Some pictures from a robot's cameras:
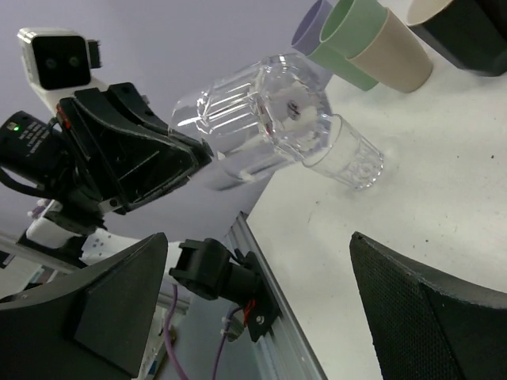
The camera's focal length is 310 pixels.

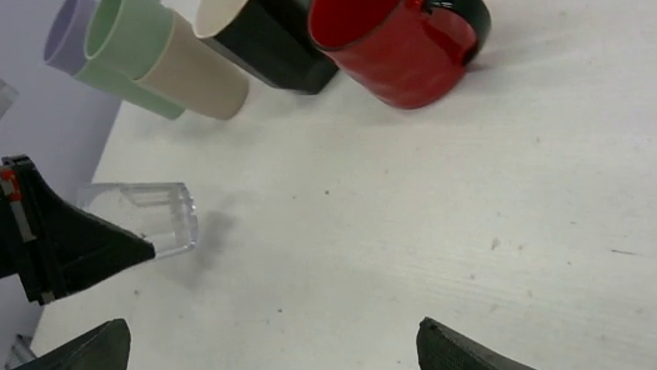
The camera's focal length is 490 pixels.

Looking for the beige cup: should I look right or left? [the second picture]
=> left
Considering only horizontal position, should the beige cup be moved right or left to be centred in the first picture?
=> left
